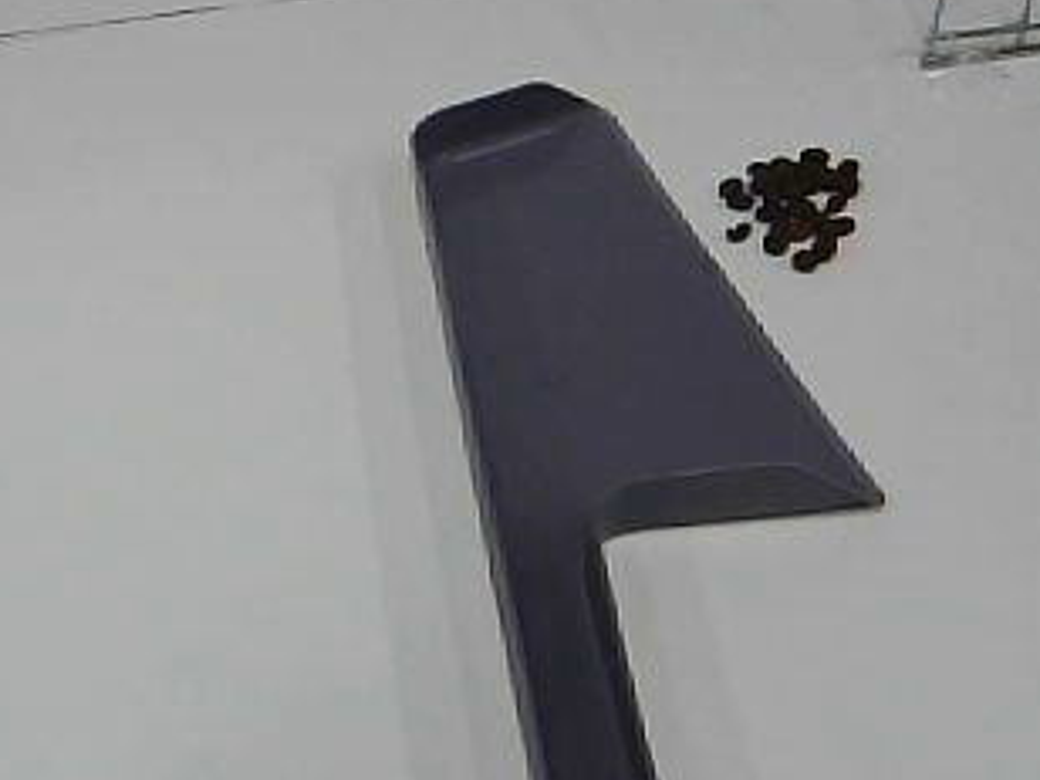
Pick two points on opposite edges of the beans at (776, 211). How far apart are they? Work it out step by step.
Real size ~ 3.8 cm
Endpoints: (731, 211), (845, 211)
Size in the image = 845 - 731 = 114 px
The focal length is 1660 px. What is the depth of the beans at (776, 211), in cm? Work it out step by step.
Depth = focal length * real size / size in the image = 1660 * 3.8 / 114 = 55.3 cm
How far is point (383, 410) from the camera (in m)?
0.52
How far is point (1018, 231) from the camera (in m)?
0.55
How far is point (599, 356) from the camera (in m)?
0.52
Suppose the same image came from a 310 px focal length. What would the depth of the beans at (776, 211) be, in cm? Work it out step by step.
Depth = focal length * real size / size in the image = 310 * 3.8 / 114 = 10.3 cm
